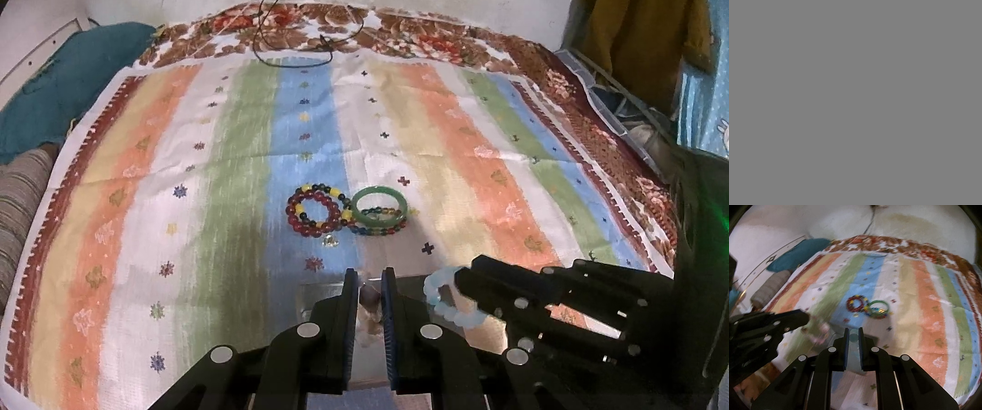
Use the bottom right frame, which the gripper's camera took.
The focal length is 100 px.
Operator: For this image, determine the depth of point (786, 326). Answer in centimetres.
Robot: 8.6 centimetres.
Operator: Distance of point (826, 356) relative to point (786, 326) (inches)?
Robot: Roughly 2.3 inches in a straight line.
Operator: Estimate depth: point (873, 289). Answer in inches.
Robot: Point (873, 289) sits about 15.5 inches away.
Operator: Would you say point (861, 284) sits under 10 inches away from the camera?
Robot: no
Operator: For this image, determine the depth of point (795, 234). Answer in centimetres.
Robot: Depth: 77.0 centimetres.
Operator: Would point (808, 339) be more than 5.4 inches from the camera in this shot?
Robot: yes
